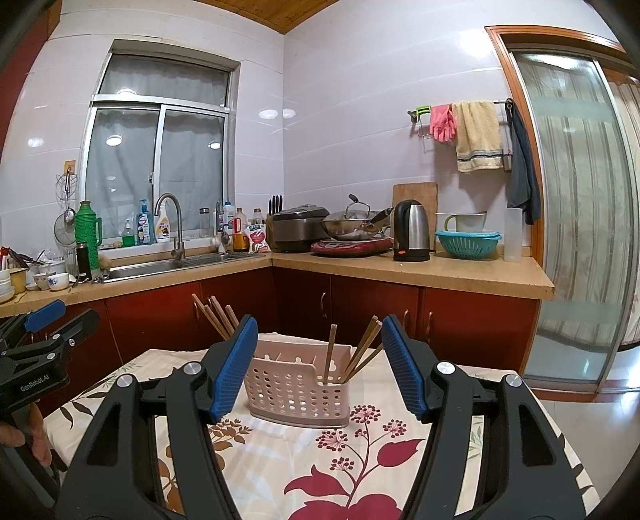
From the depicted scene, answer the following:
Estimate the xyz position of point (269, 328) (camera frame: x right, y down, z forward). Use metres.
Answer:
(-0.257, 0.353, 1.183)

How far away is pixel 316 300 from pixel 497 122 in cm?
117.6

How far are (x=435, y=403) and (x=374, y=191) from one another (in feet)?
4.647

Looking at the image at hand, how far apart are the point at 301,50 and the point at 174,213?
5.679 ft

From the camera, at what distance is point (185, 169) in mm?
1491

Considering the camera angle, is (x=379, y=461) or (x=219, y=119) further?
(x=219, y=119)

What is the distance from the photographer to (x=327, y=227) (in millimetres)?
1164

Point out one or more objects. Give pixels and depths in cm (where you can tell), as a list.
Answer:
- flowered tablecloth (360, 459): 28.0 cm
- glass sliding door (576, 199)
- pink perforated utensil holder (296, 386): 34.9 cm

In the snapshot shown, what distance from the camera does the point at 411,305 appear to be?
2.358 feet

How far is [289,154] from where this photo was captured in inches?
71.90

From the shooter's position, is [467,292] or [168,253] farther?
[168,253]

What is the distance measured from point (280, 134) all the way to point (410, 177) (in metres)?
1.176

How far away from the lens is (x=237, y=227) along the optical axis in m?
1.437

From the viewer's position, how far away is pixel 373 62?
120.8 centimetres

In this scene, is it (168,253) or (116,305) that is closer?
(116,305)

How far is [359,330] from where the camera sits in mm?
872

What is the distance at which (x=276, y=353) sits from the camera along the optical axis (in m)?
0.411

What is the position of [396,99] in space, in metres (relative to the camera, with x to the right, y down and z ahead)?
(0.442, -0.923, 1.177)
